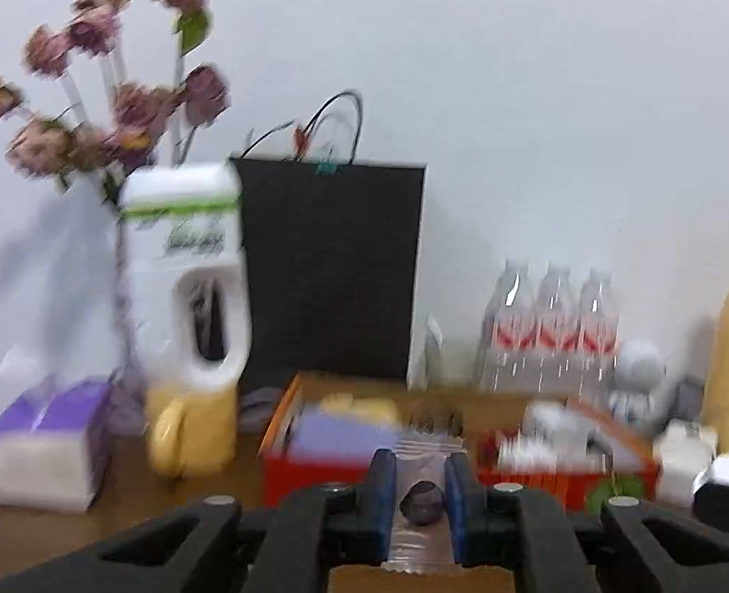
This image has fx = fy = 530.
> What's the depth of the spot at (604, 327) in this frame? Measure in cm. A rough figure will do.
68 centimeters, roughly.
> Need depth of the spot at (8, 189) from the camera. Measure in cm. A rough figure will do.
I'd estimate 75 centimeters.
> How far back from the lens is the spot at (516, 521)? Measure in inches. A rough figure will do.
Depth: 4 inches.
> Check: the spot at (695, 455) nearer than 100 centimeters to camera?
Yes.
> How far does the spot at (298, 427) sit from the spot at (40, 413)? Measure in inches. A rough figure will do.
Best guess: 9 inches.
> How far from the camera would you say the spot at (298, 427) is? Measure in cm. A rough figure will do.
48 centimeters.
